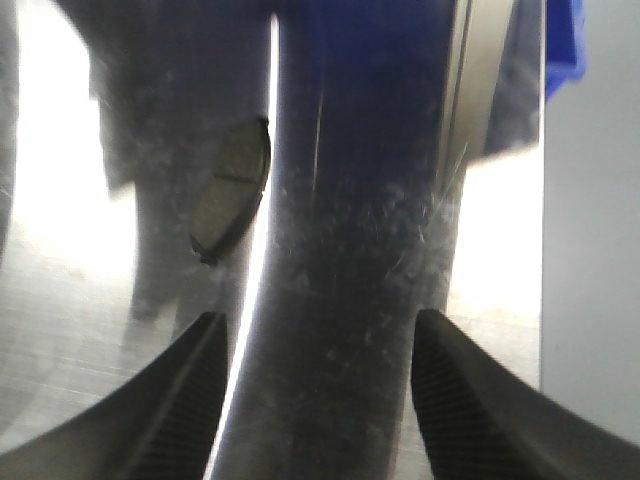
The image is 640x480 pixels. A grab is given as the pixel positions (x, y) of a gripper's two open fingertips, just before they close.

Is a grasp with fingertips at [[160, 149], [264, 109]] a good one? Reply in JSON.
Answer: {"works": false, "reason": "misses"}

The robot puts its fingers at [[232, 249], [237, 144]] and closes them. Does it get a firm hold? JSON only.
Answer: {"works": false, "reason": "too_narrow"}

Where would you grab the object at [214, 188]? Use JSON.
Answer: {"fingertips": [[202, 178], [279, 192]]}

